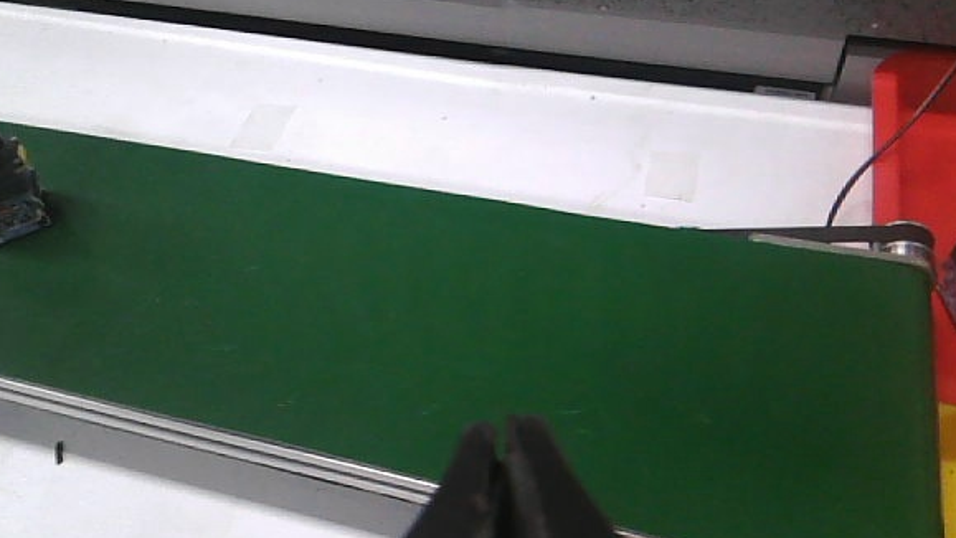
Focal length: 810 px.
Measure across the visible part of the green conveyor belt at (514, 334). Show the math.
Physical size ~ 40.7 cm
Endpoints: (58, 220), (934, 440)
Size in pixels = sqrt((934 - 58)**2 + (440 - 220)**2) = 903 px
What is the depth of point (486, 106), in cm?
55.1
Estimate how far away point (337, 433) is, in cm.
32.4
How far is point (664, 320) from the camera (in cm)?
34.7
